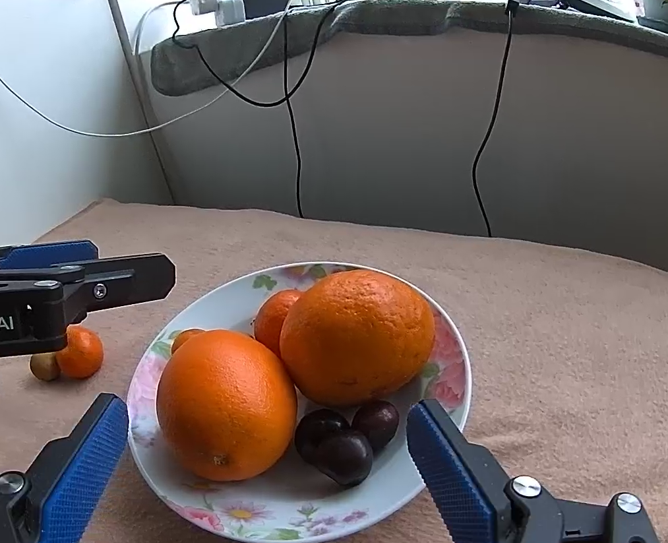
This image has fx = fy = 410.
Tell me how far into the scene point <0, 94> sits, measured from the camera.
A. 332 mm B. 175 mm
Answer:
A. 332 mm
What distance separates point <130, 0> from the camera?
A. 157 mm B. 470 mm C. 272 mm
Answer:
B. 470 mm
Ranking point <240, 523> and point <289, 119> by distance from the camera, which comes out farther?
A. point <240, 523> B. point <289, 119>
Answer:
B. point <289, 119>
Can you tell if point <310, 210> is closer to the camera than point <218, 539>?
A. Yes B. No
Answer:
B. No
Find the distance between point <233, 111> and the camera.
A. 2293 mm B. 501 mm C. 1072 mm D. 234 mm
Answer:
B. 501 mm
Kindly provide the distance between point <130, 0> and point <218, 539>.
A. 2787 mm B. 1095 mm C. 687 mm D. 1747 mm
Answer:
C. 687 mm
